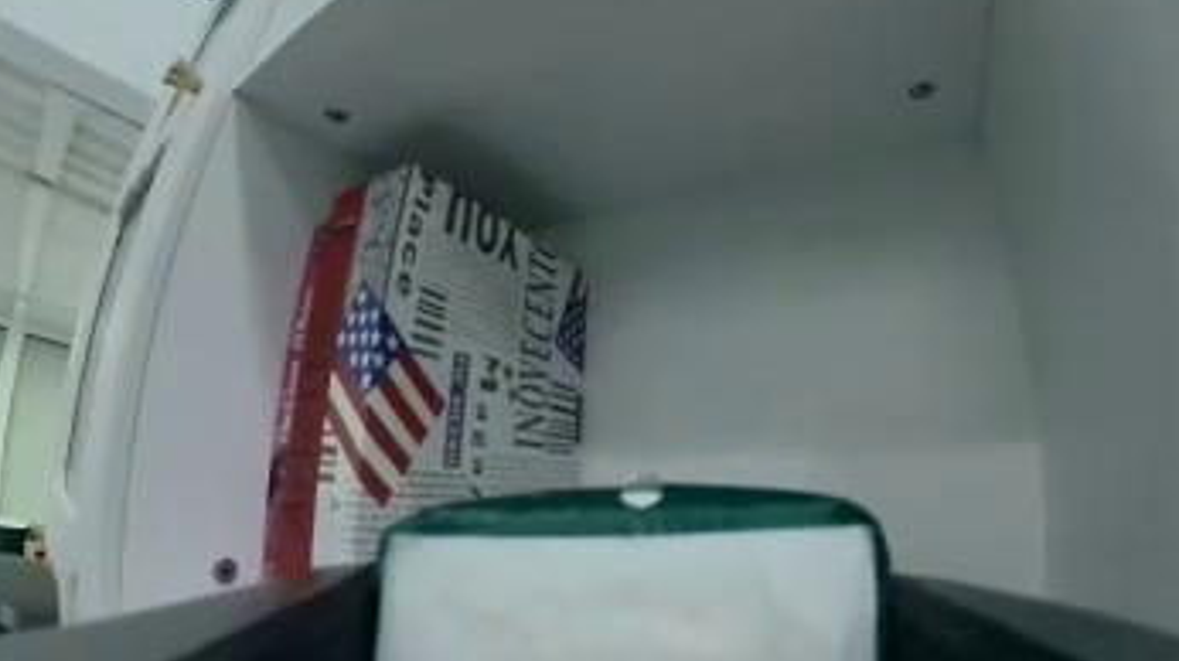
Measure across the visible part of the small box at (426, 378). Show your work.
Real size ≈ 18.6 cm
Edge pixels: (286, 366), (582, 392)
Size in the image = √((582 - 286)² + (392 - 366)²) = 297 px
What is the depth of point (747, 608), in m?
0.07
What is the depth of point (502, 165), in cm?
33.6
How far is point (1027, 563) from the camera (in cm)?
21.2
